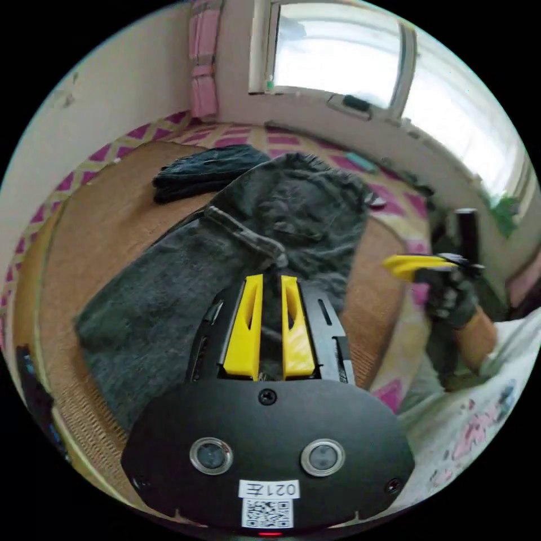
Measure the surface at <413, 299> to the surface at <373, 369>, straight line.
I'd say 18.9 centimetres.
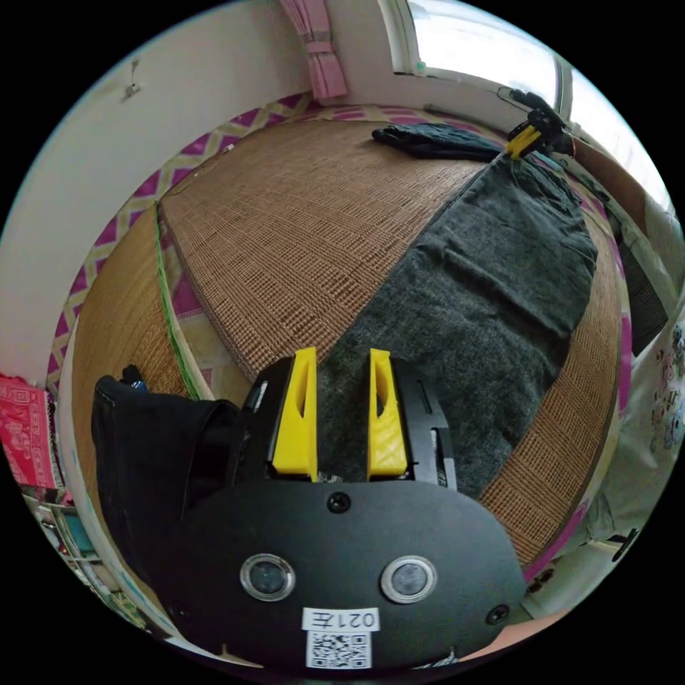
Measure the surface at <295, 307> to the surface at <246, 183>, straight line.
I'd say 51.5 centimetres.
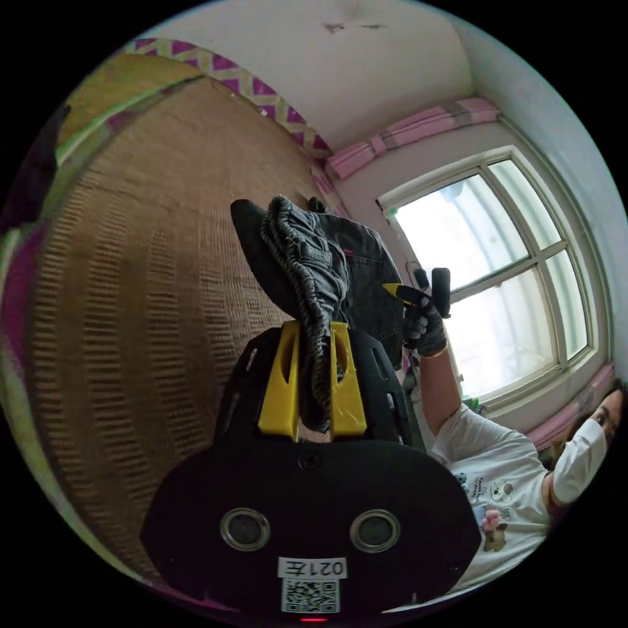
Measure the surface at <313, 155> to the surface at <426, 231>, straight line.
I'd say 138.8 centimetres.
